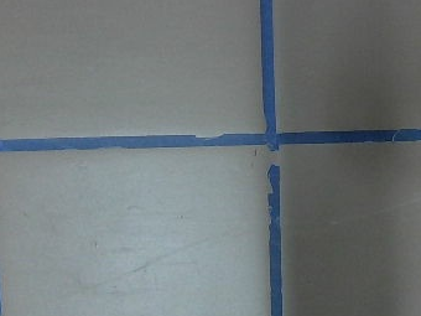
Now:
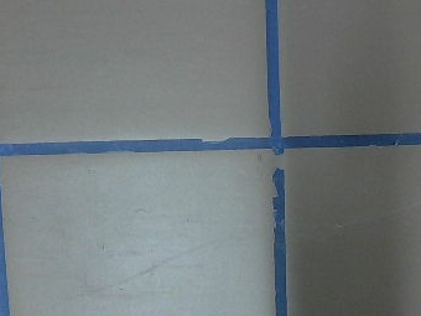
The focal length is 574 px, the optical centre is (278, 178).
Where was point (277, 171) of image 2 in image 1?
[273, 168]
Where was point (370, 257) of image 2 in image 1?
[366, 254]
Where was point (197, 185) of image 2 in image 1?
[191, 181]
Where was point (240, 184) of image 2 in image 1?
[235, 180]
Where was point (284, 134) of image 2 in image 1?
[279, 130]
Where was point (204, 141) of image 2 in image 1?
[198, 138]
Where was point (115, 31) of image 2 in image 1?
[107, 25]
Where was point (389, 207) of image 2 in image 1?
[385, 204]
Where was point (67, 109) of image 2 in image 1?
[58, 105]
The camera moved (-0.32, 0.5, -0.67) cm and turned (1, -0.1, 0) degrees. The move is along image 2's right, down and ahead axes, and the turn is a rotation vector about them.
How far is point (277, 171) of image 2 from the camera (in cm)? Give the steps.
In image 1: (273, 168)
Lens distortion: small
With the camera's turn undone = (273, 168) rotated by (-1, 0.1, 0) degrees = (274, 178)
Shift in y = 178 - 171 = 7 px, too small to triangulate
Depth: about 48.5 cm
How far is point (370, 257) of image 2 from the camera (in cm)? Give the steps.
In image 1: (366, 254)
Lens distortion: small
With the camera's turn undone = (366, 254) rotated by (-1, 0.1, 0) degrees = (367, 264)
Shift in y = 264 - 257 = 7 px, too small to triangulate
Depth: about 49.7 cm
